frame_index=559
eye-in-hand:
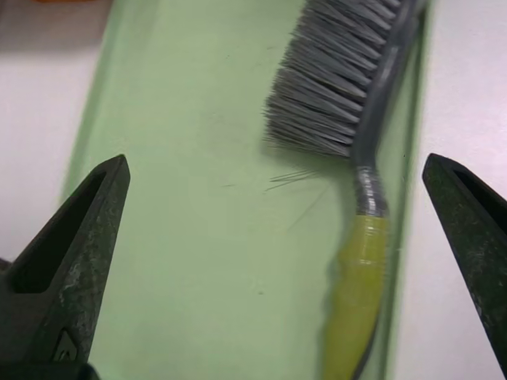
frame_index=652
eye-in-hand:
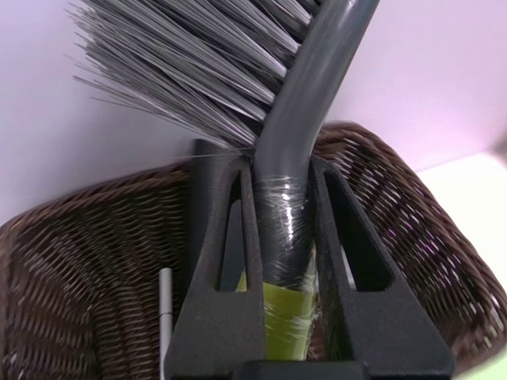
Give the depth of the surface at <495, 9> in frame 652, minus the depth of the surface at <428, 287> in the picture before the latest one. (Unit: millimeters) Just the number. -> 60
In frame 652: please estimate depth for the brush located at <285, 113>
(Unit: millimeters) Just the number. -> 110
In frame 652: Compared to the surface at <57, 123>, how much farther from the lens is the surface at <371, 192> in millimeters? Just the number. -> 72
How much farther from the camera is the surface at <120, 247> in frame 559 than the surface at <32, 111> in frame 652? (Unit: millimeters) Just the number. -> 74
